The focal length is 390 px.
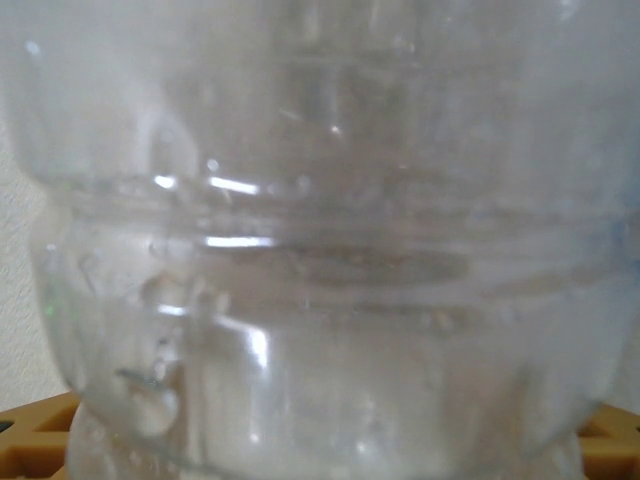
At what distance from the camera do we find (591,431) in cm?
6.3

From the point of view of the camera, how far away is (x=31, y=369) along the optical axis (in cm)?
11.1

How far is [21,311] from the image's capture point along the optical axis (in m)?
0.106

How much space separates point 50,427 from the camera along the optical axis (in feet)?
0.210

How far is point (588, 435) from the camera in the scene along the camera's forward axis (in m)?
0.062

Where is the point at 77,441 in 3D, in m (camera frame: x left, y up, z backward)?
(0.036, -0.031, -0.059)

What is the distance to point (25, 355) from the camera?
0.110 m

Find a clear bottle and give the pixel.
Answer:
(320, 251)

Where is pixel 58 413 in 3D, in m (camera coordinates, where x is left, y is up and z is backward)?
(0.045, -0.030, -0.068)

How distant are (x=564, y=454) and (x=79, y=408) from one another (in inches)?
3.14

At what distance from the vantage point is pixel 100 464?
0.180 ft

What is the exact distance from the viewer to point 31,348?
10.9 cm
